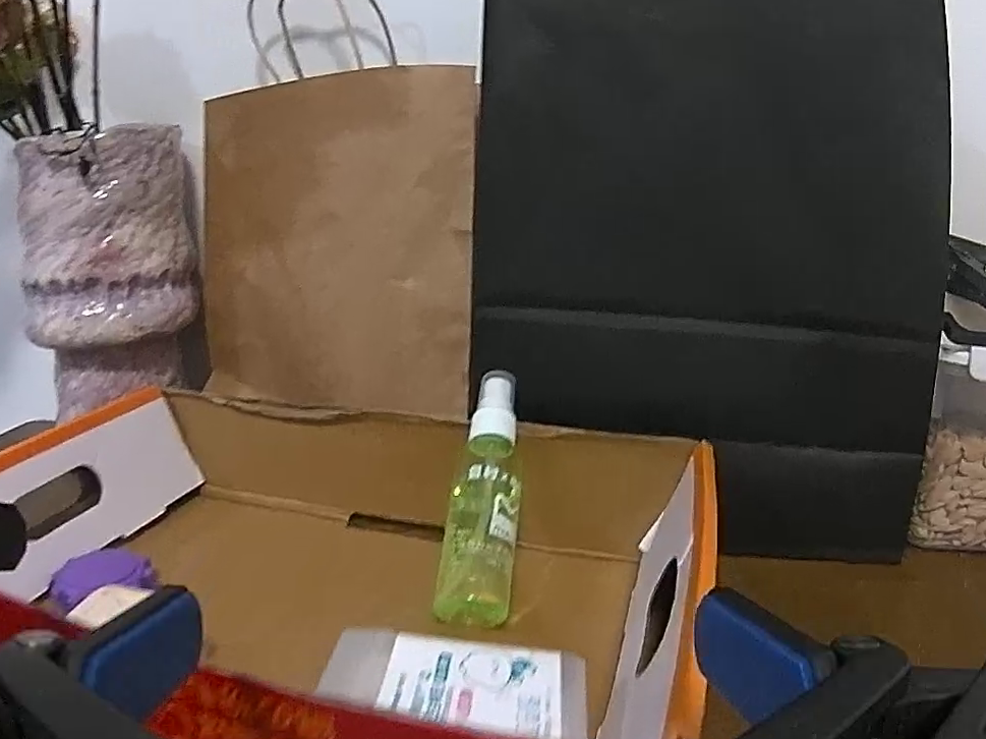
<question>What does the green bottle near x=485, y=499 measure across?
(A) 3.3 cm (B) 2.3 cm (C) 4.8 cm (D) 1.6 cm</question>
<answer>(A) 3.3 cm</answer>
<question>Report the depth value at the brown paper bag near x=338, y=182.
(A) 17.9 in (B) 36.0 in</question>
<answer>(A) 17.9 in</answer>
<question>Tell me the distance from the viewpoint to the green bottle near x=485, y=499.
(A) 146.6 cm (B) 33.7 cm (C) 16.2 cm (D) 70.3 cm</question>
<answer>(B) 33.7 cm</answer>
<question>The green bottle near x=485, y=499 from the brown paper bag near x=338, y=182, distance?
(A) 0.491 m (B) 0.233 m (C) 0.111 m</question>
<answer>(B) 0.233 m</answer>
